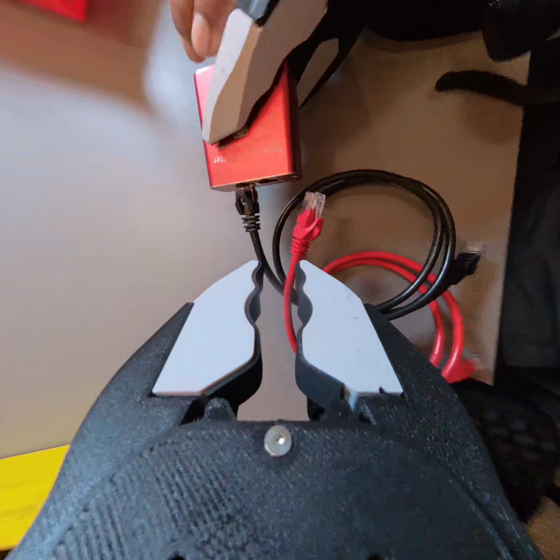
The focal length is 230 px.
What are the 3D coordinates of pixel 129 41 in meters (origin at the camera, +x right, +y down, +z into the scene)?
(-0.122, -0.193, 0.190)

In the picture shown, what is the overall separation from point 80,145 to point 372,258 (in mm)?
268

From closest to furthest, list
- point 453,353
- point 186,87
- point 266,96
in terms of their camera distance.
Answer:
point 266,96 → point 453,353 → point 186,87

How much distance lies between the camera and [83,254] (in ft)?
0.712

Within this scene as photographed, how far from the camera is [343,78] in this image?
0.605ft

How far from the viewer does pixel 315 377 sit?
2.70 inches

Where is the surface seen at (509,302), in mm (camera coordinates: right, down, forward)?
(190, 19, 195)

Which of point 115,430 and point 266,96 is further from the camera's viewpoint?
point 266,96

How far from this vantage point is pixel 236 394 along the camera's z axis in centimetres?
7.1

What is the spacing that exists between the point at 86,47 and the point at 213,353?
11.09 inches

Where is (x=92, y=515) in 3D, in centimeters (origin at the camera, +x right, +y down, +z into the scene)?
(-3.2, 4.0, 4.0)

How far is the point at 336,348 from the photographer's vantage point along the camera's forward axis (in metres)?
0.076

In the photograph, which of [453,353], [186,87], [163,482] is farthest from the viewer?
[186,87]

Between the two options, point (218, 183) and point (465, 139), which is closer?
point (218, 183)

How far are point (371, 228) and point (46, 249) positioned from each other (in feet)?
0.967

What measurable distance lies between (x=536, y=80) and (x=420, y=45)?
91 millimetres

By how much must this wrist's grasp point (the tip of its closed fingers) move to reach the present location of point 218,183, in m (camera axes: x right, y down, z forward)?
(-0.038, -0.051, 0.003)

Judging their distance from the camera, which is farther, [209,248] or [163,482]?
[209,248]

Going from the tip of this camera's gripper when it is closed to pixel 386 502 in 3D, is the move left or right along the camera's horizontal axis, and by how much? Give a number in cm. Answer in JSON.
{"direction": "right", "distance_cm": 1.9}

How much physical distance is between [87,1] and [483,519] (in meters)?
0.357

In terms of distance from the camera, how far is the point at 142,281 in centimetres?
21.7

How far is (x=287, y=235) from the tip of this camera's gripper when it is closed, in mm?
66

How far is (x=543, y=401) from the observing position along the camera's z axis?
0.662ft

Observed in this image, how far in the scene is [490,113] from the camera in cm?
18.1

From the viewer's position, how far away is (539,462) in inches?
7.50

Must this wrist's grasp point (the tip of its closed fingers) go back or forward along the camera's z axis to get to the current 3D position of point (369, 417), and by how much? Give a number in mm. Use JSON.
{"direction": "back", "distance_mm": 86}

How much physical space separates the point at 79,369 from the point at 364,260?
0.951ft
